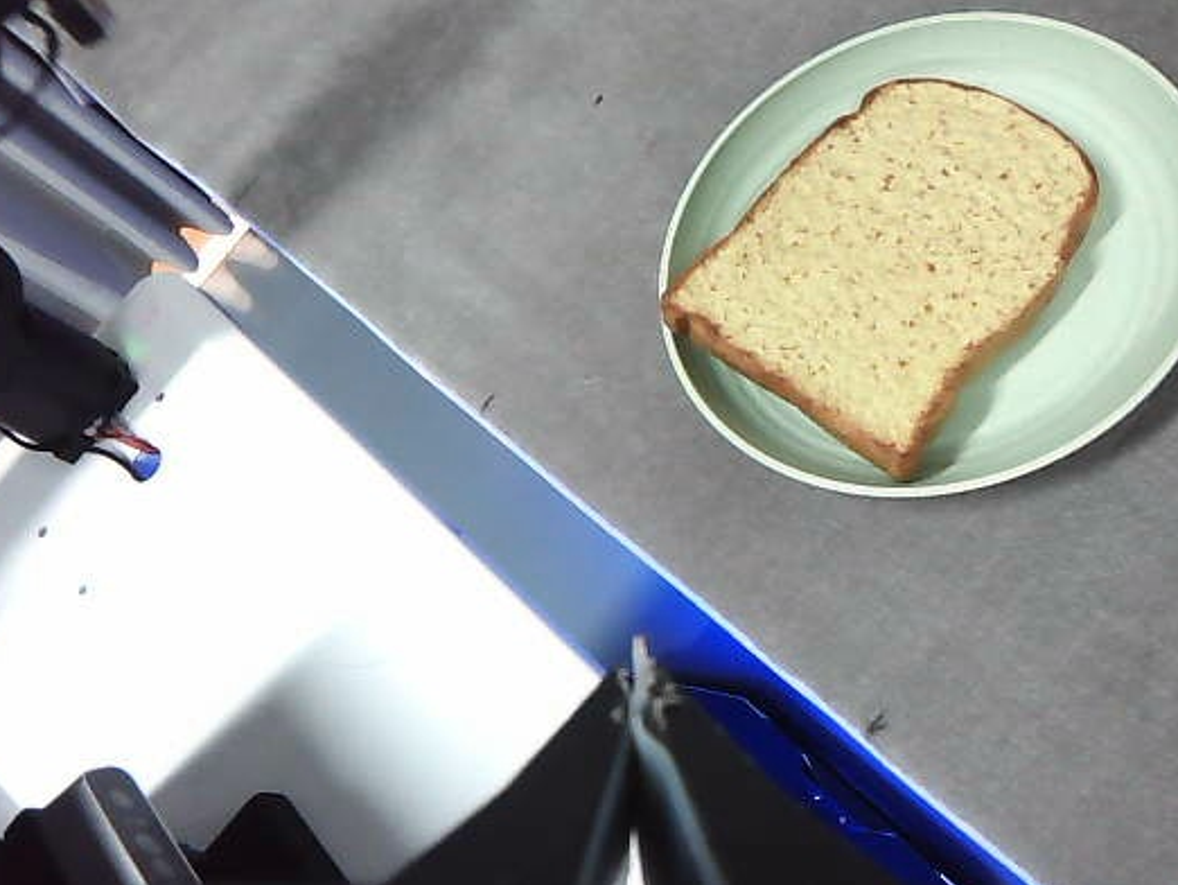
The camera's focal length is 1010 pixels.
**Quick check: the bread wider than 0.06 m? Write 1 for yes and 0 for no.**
1

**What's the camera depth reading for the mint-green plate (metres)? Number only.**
0.355

